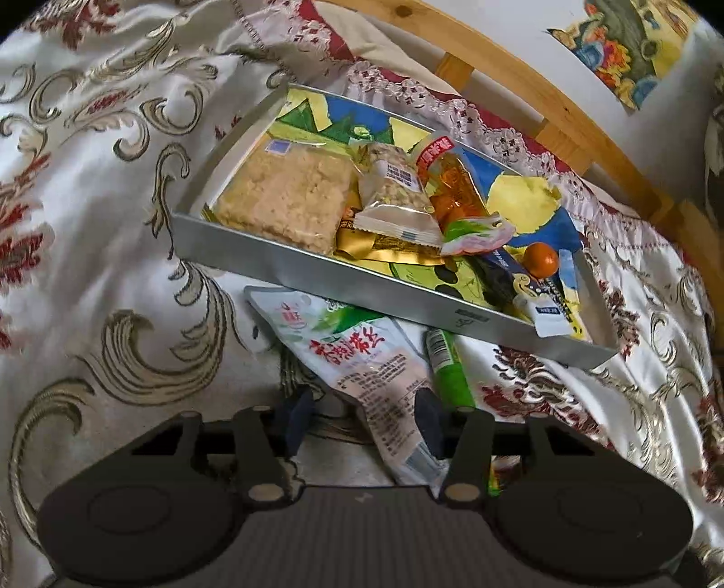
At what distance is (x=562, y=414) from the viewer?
188 millimetres

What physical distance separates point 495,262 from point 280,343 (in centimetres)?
18.0

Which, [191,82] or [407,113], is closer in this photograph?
[191,82]

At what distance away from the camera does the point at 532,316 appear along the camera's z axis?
8.01 inches

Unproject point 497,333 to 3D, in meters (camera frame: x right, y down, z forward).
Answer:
(0.088, 0.012, 0.211)

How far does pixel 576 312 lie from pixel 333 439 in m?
0.271

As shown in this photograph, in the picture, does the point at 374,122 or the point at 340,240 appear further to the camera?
the point at 374,122

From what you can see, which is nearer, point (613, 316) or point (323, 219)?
point (323, 219)

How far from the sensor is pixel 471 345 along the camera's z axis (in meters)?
0.215

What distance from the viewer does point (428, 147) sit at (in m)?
0.244

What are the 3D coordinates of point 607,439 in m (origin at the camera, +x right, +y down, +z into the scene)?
(0.172, 0.089, 0.181)

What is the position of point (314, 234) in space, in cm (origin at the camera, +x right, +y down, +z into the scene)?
(-2.9, -4.6, 18.6)

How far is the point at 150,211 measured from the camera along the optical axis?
159 millimetres

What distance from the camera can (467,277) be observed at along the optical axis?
0.257 metres

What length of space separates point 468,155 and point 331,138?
161 millimetres

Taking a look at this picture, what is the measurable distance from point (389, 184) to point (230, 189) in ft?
0.332

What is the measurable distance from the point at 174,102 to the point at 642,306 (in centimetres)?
55.1

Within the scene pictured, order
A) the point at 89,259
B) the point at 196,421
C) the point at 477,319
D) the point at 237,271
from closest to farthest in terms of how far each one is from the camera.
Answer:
the point at 196,421 < the point at 89,259 < the point at 237,271 < the point at 477,319

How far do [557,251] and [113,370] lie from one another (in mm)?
396

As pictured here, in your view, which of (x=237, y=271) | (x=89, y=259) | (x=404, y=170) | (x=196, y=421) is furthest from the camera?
(x=404, y=170)

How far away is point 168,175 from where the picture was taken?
0.175m

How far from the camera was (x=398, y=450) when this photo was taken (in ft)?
0.478

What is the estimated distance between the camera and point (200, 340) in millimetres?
142
